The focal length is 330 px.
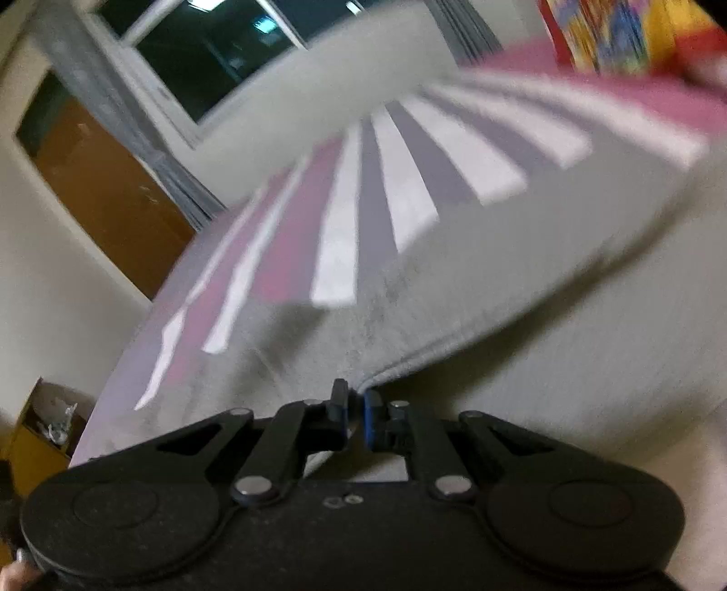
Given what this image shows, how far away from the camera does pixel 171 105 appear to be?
1537 millimetres

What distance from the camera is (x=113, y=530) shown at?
3.4 centimetres

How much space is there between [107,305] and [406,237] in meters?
2.53

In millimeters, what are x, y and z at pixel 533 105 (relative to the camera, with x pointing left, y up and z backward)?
(-283, 328, -395)

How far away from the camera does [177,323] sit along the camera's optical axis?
1.839ft

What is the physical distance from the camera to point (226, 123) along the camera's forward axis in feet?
5.39

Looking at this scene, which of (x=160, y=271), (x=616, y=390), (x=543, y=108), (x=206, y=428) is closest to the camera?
(x=206, y=428)

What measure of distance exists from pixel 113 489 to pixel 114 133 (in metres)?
2.34

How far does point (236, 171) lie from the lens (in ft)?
5.96

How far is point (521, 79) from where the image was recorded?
1.696 feet

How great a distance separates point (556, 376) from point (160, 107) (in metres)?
2.33

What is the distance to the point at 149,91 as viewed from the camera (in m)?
1.45

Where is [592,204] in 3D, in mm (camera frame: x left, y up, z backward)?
(-193, 87, -208)

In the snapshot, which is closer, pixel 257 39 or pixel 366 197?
pixel 366 197

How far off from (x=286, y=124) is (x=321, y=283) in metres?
1.72

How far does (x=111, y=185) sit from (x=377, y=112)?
6.357 feet

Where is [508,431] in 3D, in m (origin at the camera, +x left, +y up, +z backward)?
(-0.040, -0.031, -0.077)

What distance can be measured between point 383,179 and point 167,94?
195.1 cm

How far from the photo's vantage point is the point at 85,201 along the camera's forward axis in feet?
5.69

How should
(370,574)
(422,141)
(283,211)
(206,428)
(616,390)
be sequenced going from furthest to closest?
(283,211) > (422,141) > (616,390) > (206,428) > (370,574)

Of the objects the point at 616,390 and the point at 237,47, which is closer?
the point at 616,390

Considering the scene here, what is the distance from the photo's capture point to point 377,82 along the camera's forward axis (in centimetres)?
152.5

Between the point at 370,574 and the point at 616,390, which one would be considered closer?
the point at 370,574
